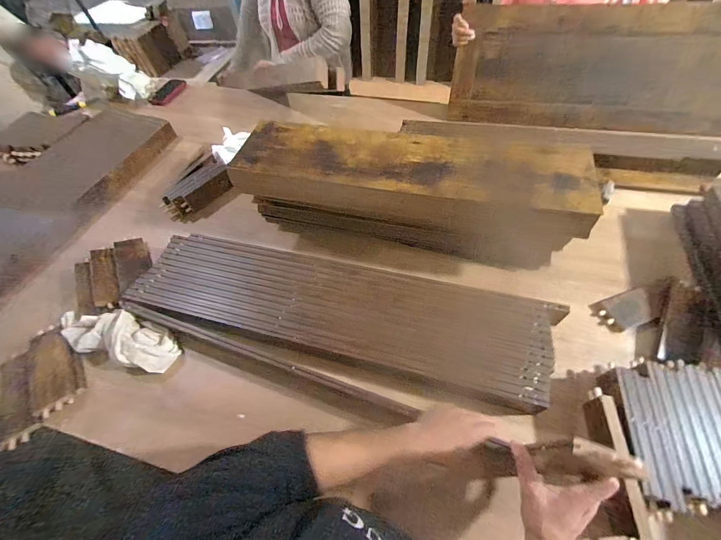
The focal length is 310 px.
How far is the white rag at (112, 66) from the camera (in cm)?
110.6
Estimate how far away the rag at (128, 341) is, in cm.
64.1
